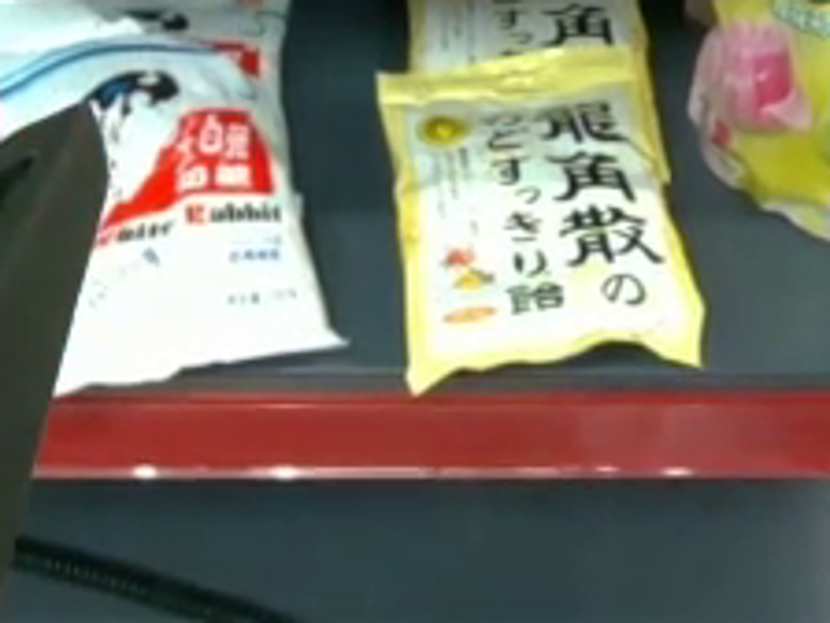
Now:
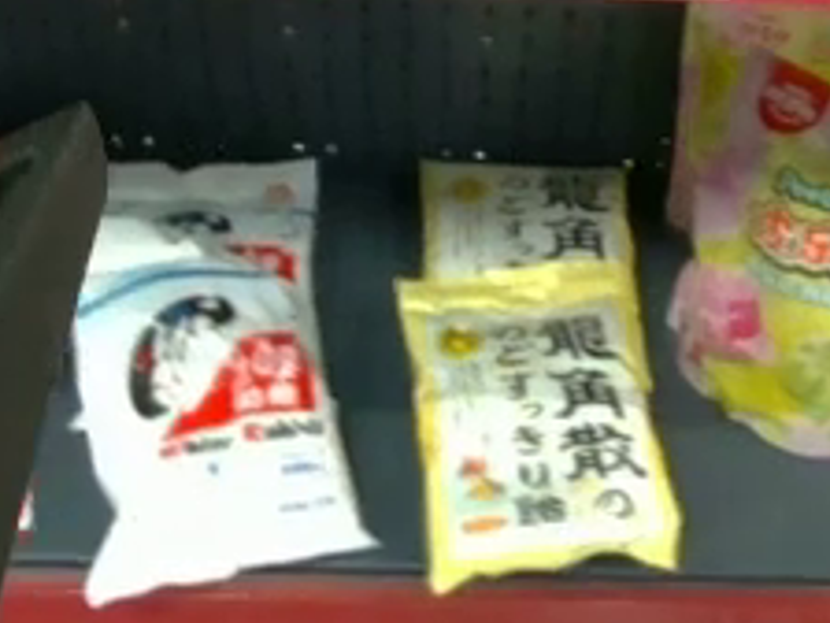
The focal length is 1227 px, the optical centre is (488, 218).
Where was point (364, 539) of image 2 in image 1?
[331, 338]
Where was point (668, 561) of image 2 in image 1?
[689, 356]
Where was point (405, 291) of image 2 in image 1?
[386, 85]
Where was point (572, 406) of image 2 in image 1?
[574, 189]
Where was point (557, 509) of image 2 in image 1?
[556, 297]
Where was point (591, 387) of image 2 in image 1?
[596, 170]
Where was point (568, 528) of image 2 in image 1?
[569, 316]
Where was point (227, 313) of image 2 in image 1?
[170, 89]
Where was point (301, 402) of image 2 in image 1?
[255, 184]
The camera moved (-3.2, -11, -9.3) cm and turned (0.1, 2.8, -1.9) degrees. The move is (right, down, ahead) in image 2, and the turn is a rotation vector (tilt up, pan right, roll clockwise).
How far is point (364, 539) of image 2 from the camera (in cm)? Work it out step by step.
Match in image 1: (331, 338)
Lens distortion: small
Without the rotation = (331, 338) rotated by (-0.1, -2.8, 1.9) degrees = (266, 335)
Parallax in y = 335 - 539 = -204 px
Pixels from centre = 335 - 218 = 117 px
Depth = (focal length * move down - pixels from centre * move ahead) / parallax = (1227 * (-11) - 117 * (-9.3)) / (-204) = (-13497 - (-1088.1)) / (-204) = -12408.9 / (-204) = 60.8 cm
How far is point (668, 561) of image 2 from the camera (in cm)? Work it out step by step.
Match in image 1: (689, 356)
Lens distortion: small
Without the rotation = (689, 356) rotated by (-0.1, -2.8, 1.9) degrees = (623, 363)
Parallax in y = 363 - 561 = -198 px
Pixels from centre = 363 - 218 = 145 px
Depth = (focal length * move down - pixels from centre * move ahead) / parallax = (1227 * (-11) - 145 * (-9.3)) / (-198) = (-13497 - (-1348.5)) / (-198) = -12148.5 / (-198) = 61.4 cm
